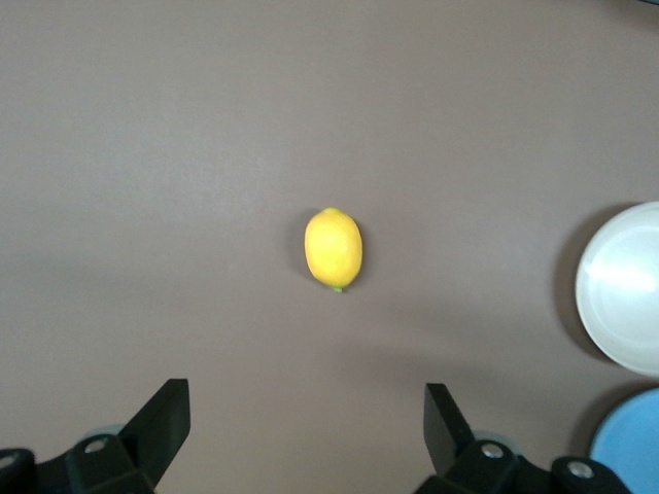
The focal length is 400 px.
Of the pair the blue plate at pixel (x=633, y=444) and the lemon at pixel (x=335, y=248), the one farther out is the blue plate.
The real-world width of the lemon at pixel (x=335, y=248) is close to 6.3 cm.
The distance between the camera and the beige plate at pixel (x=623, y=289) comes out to 46.6 cm.
